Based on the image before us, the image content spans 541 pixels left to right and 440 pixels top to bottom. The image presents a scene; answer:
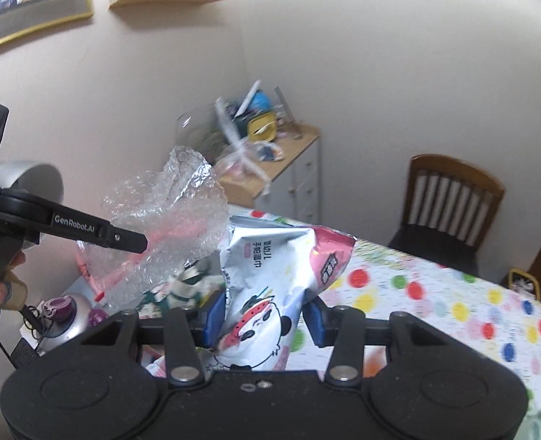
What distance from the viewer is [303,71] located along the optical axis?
3.341 ft

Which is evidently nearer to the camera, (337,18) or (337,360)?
(337,360)

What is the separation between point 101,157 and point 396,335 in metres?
0.794

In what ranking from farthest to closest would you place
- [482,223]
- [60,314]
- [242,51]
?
[242,51] → [482,223] → [60,314]

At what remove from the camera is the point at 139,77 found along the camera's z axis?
669mm

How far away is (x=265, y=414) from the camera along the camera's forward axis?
1.83 inches

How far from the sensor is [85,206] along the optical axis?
2.041 feet

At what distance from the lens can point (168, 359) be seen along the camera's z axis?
0.064 metres

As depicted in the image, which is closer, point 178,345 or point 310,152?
point 178,345

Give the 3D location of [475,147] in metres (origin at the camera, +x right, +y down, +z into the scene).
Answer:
(0.816, -0.302, 0.818)

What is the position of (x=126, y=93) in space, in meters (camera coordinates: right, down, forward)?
(-0.421, -0.380, 0.650)

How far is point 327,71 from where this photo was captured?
969 millimetres

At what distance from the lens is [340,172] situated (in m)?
1.218

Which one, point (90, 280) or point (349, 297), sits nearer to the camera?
point (349, 297)

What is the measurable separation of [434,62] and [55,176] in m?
1.151

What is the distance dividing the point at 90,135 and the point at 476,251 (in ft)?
4.852

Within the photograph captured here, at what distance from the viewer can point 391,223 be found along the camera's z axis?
1222 millimetres

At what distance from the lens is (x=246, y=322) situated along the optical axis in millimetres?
124

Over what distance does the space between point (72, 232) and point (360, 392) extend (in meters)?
0.186

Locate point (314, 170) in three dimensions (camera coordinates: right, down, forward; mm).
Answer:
(195, -220, 1176)

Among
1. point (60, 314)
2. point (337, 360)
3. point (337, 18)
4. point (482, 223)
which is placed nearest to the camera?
point (337, 360)

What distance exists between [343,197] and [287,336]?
4.031 ft

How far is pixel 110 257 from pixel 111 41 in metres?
0.706
